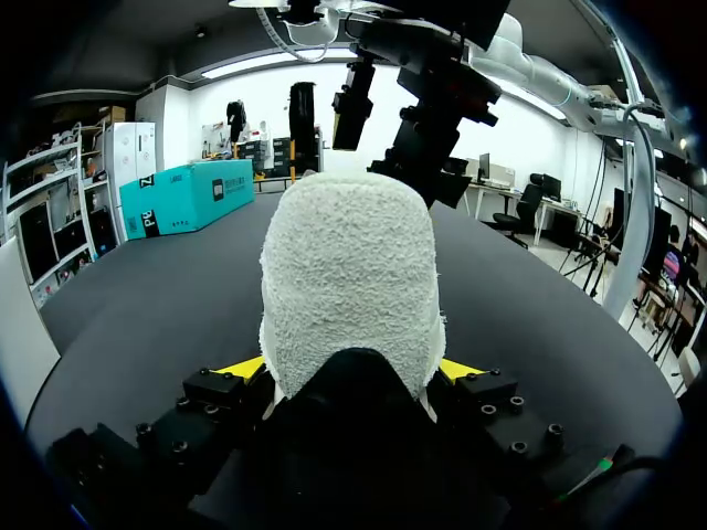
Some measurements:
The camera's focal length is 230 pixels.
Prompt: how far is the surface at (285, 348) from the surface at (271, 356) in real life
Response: 1.2 cm

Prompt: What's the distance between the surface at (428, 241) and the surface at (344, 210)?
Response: 2.8 cm

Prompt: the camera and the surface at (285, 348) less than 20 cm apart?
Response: Yes

